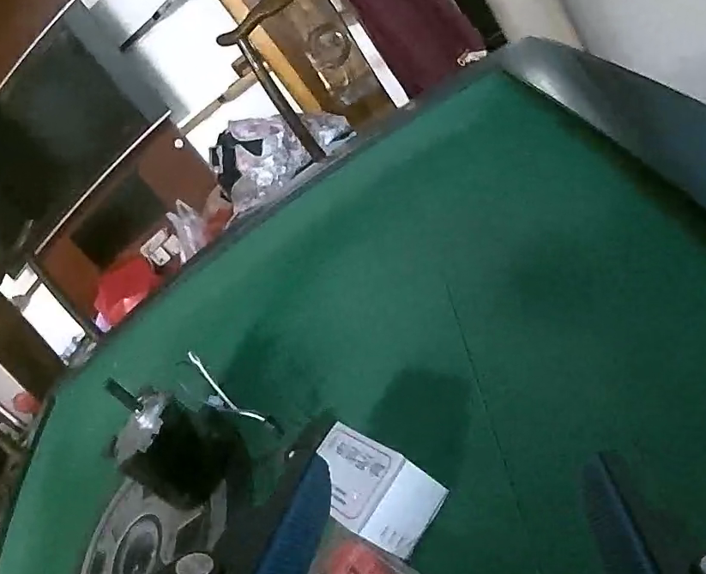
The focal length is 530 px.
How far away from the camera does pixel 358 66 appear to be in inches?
42.62

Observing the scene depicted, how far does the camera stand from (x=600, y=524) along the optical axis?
88 mm

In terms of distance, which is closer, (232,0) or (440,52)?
(440,52)

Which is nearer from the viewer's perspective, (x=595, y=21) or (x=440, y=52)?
(x=440, y=52)

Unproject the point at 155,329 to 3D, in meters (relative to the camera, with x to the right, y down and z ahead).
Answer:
(-0.231, 0.044, 0.585)

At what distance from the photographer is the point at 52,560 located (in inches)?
15.33

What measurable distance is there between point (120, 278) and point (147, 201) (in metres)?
0.39

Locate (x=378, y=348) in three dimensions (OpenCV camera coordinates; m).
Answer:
(0.014, 0.034, 0.294)

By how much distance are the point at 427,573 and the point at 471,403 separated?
78mm

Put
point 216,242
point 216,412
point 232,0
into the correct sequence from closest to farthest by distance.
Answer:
1. point 216,412
2. point 216,242
3. point 232,0

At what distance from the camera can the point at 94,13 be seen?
1.75 meters

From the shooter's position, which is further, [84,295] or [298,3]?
[84,295]

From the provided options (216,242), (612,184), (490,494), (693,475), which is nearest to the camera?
(693,475)

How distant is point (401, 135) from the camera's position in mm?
522

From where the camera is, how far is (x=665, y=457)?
147mm

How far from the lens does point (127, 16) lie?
177.1 centimetres

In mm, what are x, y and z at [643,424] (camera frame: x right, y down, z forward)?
(101, 48, 162)

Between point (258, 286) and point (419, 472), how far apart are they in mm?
314

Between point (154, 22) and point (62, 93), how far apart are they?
0.46m

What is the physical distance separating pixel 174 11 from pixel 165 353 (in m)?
1.78

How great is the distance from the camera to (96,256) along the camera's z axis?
7.475ft

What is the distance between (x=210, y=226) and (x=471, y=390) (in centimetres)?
182.9

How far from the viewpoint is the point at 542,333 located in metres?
0.23
